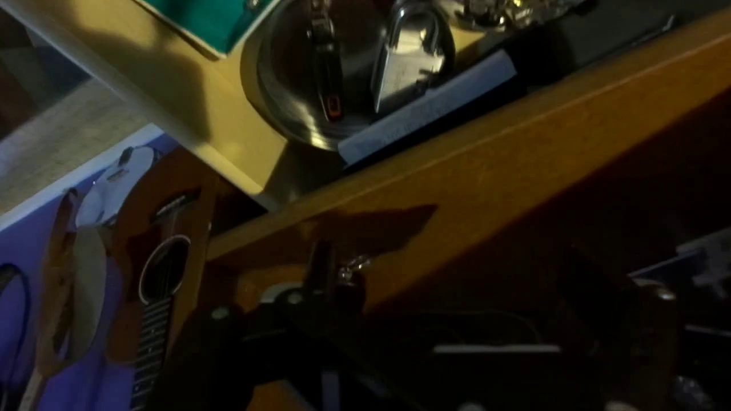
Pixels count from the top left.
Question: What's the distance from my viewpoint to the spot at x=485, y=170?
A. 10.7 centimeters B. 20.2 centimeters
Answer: B

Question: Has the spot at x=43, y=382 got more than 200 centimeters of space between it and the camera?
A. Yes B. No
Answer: B

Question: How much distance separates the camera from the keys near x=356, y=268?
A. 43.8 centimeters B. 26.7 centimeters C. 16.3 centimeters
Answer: B

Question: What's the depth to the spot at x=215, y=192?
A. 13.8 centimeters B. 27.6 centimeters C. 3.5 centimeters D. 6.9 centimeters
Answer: B

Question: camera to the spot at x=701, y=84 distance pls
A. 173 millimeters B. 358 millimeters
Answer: A

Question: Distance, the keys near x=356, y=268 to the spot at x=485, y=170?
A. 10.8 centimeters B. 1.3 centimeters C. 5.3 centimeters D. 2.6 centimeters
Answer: A

